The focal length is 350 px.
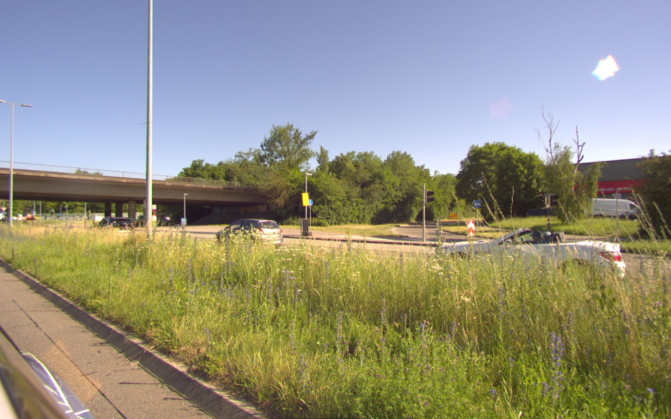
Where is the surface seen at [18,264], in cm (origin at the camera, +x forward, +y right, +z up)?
(971, -868, -152)

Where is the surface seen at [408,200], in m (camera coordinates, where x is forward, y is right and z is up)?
(73.28, 16.51, 1.56)

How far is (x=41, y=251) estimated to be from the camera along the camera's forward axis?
37.7 feet

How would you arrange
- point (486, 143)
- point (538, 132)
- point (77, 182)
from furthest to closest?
1. point (486, 143)
2. point (77, 182)
3. point (538, 132)

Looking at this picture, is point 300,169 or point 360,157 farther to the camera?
point 360,157

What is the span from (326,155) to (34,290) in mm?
62357

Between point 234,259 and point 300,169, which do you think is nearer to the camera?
point 234,259

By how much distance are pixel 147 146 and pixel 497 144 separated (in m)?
65.9

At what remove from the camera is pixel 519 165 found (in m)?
46.8

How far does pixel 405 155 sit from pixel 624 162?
36.2m

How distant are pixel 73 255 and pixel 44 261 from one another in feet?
2.21

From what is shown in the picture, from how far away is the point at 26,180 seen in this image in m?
40.5

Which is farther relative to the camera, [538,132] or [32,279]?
[538,132]

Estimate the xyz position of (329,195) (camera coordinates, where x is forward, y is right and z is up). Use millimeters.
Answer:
(55083, -178, 2000)

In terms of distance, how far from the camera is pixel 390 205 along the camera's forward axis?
69.0m

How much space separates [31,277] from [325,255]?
7.32 meters

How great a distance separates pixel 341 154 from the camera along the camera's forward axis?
71008mm

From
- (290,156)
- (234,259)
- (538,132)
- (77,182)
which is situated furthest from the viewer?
(290,156)

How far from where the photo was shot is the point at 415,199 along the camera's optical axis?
247 ft

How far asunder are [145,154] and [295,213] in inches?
1918

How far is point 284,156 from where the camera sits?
5583cm

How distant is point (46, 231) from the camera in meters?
17.8

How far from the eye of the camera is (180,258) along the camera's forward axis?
23.5ft
